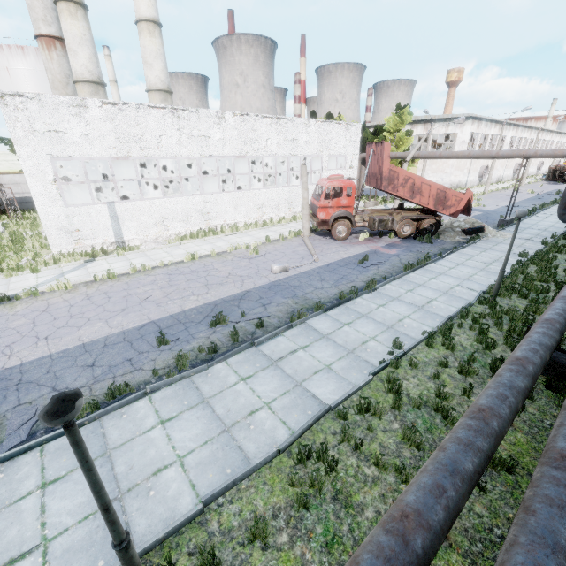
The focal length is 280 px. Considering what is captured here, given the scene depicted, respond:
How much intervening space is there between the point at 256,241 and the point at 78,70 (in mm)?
28163

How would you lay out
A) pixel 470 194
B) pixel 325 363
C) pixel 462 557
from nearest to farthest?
pixel 462 557
pixel 325 363
pixel 470 194

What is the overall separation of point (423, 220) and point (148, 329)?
57.5 ft

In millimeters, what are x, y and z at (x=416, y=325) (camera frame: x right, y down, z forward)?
(4383, 1413, 9320)

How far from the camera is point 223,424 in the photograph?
595 centimetres

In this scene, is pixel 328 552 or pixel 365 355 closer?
pixel 328 552

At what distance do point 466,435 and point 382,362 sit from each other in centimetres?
328

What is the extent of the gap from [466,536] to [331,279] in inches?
378

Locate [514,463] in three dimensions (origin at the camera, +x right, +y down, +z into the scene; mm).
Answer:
(4204, 3288, 5145)

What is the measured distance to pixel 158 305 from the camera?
1079 cm

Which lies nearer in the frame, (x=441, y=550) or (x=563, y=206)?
(x=441, y=550)

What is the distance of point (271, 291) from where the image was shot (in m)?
11.8

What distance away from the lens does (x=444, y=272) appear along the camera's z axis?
13477 millimetres

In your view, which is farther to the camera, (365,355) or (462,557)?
(365,355)

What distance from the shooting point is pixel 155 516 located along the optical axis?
445cm

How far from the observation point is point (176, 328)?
9.33 meters

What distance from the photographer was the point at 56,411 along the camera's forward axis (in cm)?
237

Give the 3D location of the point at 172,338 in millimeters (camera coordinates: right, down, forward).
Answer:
(-3435, 1711, 8758)

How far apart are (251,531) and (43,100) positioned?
19230 millimetres

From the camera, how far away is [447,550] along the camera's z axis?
4.03 m

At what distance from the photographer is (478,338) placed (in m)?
8.39

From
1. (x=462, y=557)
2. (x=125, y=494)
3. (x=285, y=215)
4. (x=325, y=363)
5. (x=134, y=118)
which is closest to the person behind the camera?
(x=462, y=557)

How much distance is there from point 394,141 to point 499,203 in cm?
1391
